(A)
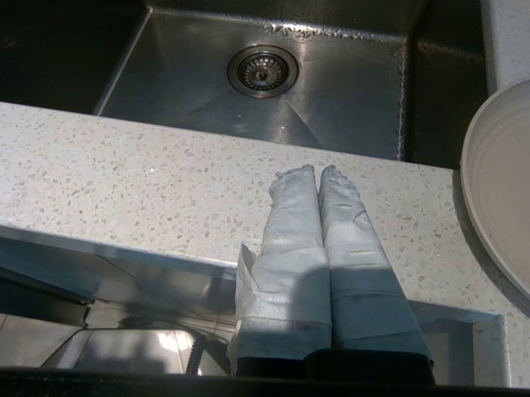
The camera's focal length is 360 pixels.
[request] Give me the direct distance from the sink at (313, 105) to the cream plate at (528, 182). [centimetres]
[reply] 37.1
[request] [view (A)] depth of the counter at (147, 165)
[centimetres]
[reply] 26.9
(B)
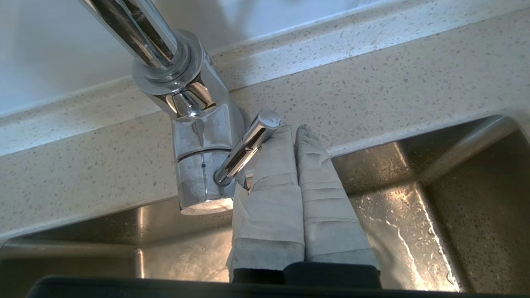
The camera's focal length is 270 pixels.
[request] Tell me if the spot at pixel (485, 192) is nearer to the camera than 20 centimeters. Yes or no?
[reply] no
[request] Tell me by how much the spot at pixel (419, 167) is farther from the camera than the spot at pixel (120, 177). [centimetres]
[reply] 7.9
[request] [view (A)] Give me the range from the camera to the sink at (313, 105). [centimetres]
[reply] 56.7
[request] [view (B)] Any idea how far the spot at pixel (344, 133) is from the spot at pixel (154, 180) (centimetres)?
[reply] 19.8
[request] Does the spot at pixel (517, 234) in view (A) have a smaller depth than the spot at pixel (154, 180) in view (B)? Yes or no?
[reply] yes
